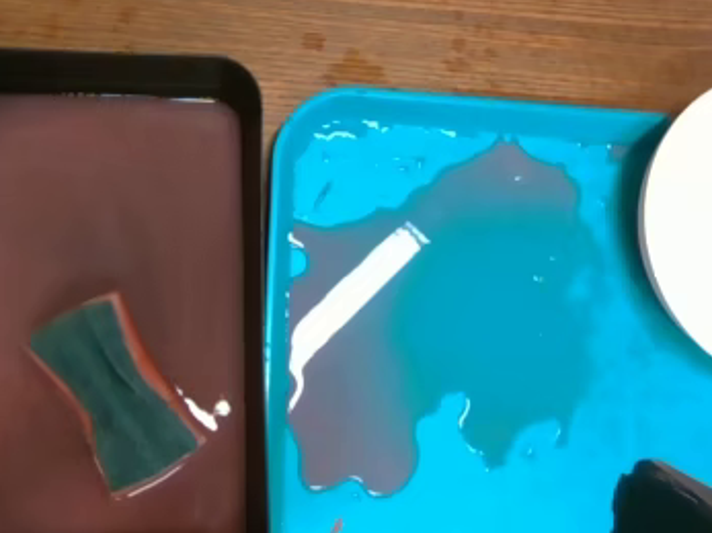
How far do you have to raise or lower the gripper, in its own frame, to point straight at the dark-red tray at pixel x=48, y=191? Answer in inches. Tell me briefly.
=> You'd move 2.2 inches down.
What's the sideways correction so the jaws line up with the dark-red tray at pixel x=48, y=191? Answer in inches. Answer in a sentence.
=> The arm's lateral step to align the jaws with the dark-red tray at pixel x=48, y=191 is 5.2 inches left.
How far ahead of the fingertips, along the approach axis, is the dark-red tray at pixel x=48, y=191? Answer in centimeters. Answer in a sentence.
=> The gripper's remaining advance to be level with the dark-red tray at pixel x=48, y=191 is 26.5 centimeters.
